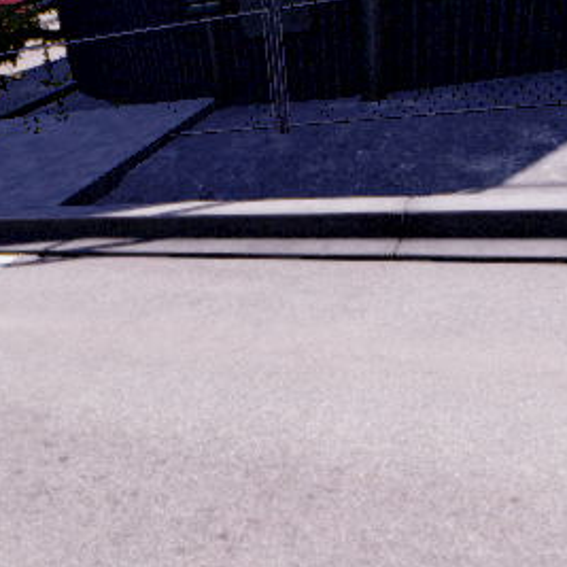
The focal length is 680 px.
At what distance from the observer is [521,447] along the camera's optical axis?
3.77 m

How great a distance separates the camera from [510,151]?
8320 mm

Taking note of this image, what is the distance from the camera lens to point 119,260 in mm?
6895

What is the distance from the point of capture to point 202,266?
6.48 meters

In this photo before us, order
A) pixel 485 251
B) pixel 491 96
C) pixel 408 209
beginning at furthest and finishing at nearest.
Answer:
pixel 491 96
pixel 408 209
pixel 485 251

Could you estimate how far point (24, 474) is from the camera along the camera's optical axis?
3905 mm

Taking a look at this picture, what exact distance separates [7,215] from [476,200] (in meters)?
5.05

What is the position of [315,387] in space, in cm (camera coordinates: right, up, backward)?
(19, -70, -447)

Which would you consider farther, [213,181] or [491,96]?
[491,96]

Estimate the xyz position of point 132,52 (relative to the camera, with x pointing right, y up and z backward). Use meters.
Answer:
(-2.83, 4.08, -12.99)

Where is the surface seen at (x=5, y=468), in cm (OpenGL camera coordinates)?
(-177, -117, -398)

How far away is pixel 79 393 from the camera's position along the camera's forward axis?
185 inches

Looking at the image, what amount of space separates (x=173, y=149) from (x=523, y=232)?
554 cm

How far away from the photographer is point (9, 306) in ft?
20.3

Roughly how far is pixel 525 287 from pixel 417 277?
0.80 meters

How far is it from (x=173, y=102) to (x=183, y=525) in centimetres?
999

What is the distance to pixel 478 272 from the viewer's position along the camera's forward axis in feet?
18.7

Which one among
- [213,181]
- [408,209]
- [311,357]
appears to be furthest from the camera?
[213,181]

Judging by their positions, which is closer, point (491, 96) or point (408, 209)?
point (408, 209)

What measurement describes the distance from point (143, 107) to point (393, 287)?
817cm

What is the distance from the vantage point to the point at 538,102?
934 centimetres

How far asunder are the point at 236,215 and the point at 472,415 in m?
3.45

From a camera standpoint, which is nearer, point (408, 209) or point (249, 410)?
point (249, 410)
